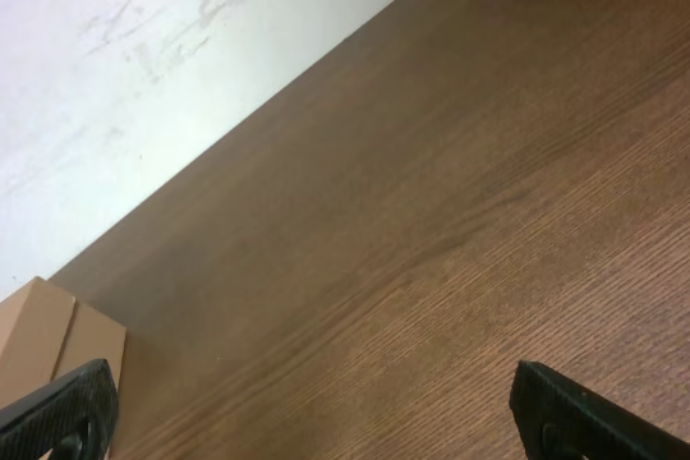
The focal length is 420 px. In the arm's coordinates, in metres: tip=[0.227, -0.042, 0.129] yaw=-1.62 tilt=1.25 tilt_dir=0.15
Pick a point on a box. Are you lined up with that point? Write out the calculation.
Box: pixel (41, 334)
Where the gripper would land if lowered straight down: below the picture
Offset right in the picture ≈ -0.292 m
Offset up in the picture ≈ 0.126 m
Picture right, in the arm's axes = (cos(yaw), sin(yaw)) = (cos(-1.62), sin(-1.62)) = (-0.049, -0.999)
Picture up, in the arm's axes = (-sin(yaw), cos(yaw)) = (0.999, -0.049)
Move = offset right × picture right + offset up × picture up = -0.292 × (-0.049, -0.999) + 0.126 × (0.999, -0.049) = (0.140, 0.286) m
Goal = tip + move = (0.227, -0.042) + (0.140, 0.286) = (0.367, 0.244) m
Length of the move = √(0.140² + 0.286²) = 0.318 m
Lined up (within 0.02 m)? 0.318 ≥ 0.02, so no
